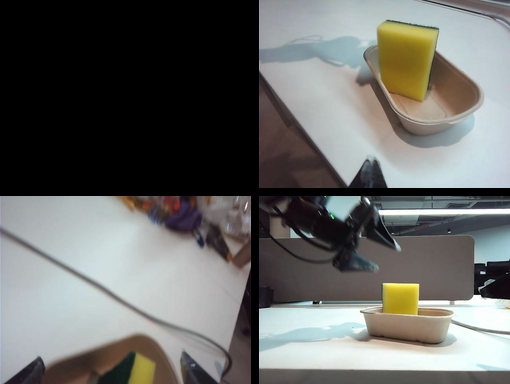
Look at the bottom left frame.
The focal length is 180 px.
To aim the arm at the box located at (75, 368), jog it 5.8 centimeters left and 11.3 centimeters down.
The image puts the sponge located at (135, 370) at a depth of 17.4 centimeters.
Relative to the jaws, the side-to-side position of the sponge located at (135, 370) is 1.5 centimeters right.
